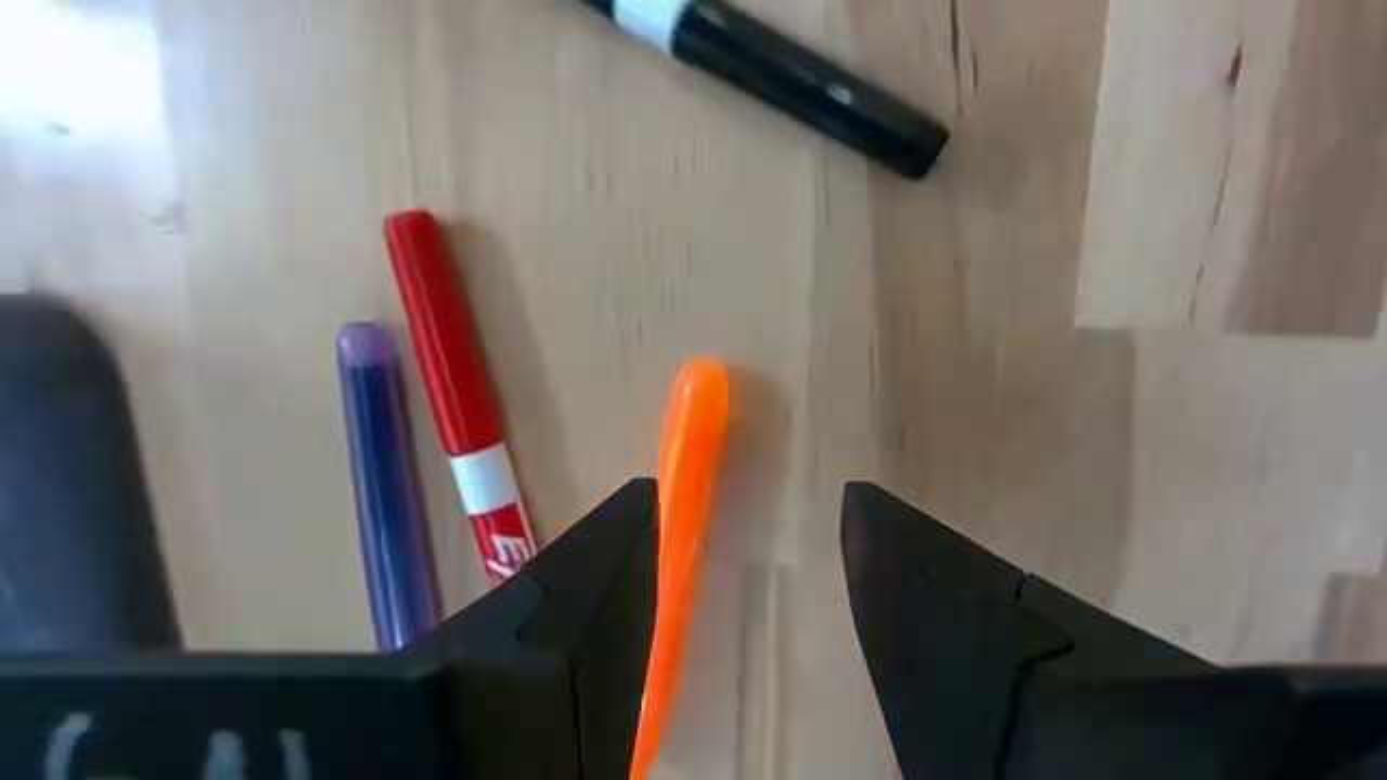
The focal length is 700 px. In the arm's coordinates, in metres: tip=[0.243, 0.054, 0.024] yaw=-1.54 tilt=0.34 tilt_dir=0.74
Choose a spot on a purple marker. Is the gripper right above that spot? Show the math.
Purple marker: at (386, 464)
Where the gripper would land: (780, 490)
Error right in the picture ≈ -0.079 m
Error up in the picture ≈ 0.002 m
Picture right, in the arm's axes = (cos(yaw), sin(yaw)) = (cos(-1.54), sin(-1.54)) = (0.031, -1.000)
Picture up, in the arm's axes = (-sin(yaw), cos(yaw)) = (1.000, 0.031)
Move = error right × picture right + error up × picture up = -0.079 × (0.031, -1.000) + 0.002 × (1.000, 0.031) = (0.000, 0.079) m
Goal = tip + move = (0.243, 0.054) + (0.000, 0.079) = (0.243, 0.133) m
Distance to move = √(0.000² + 0.079²) = 0.079 m
Lined up (within 0.02 m)? 0.079 ≥ 0.02, so no
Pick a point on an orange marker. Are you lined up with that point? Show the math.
Orange marker: at (683, 521)
Where the gripper would land: (780, 490)
Error right in the picture ≈ -0.017 m
Error up in the picture ≈ -0.005 m
Picture right, in the arm's axes = (cos(yaw), sin(yaw)) = (cos(-1.54), sin(-1.54)) = (0.031, -1.000)
Picture up, in the arm's axes = (-sin(yaw), cos(yaw)) = (1.000, 0.031)
Move = error right × picture right + error up × picture up = -0.017 × (0.031, -1.000) + (-0.005) × (1.000, 0.031) = (-0.006, 0.017) m
Goal = tip + move = (0.243, 0.054) + (-0.006, 0.017) = (0.237, 0.071) m
Distance to move = √((-0.006)² + 0.017²) = 0.018 m
Lined up (within 0.02 m)? 0.018 < 0.02, so yes
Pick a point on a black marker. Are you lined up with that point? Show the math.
Black marker: at (781, 76)
Where the gripper would land: (780, 490)
Error right in the picture ≈ 0.002 m
Error up in the picture ≈ 0.069 m
Picture right, in the arm's axes = (cos(yaw), sin(yaw)) = (cos(-1.54), sin(-1.54)) = (0.031, -1.000)
Picture up, in the arm's axes = (-sin(yaw), cos(yaw)) = (1.000, 0.031)
Move = error right × picture right + error up × picture up = 0.002 × (0.031, -1.000) + 0.069 × (1.000, 0.031) = (0.069, 0.000) m
Goal = tip + move = (0.243, 0.054) + (0.069, 0.000) = (0.312, 0.054) m
Distance to move = √(0.069² + 0.000²) = 0.069 m
Lined up (within 0.02 m)? 0.069 ≥ 0.02, so no
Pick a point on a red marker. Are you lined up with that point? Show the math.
Red marker: at (451, 378)
Where the gripper would land: (780, 490)
Error right in the picture ≈ -0.060 m
Error up in the picture ≈ 0.021 m
Picture right, in the arm's axes = (cos(yaw), sin(yaw)) = (cos(-1.54), sin(-1.54)) = (0.031, -1.000)
Picture up, in the arm's axes = (-sin(yaw), cos(yaw)) = (1.000, 0.031)
Move = error right × picture right + error up × picture up = -0.060 × (0.031, -1.000) + 0.021 × (1.000, 0.031) = (0.019, 0.061) m
Goal = tip + move = (0.243, 0.054) + (0.019, 0.061) = (0.262, 0.115) m
Distance to move = √(0.019² + 0.061²) = 0.064 m
Lined up (within 0.02 m)? 0.064 ≥ 0.02, so no
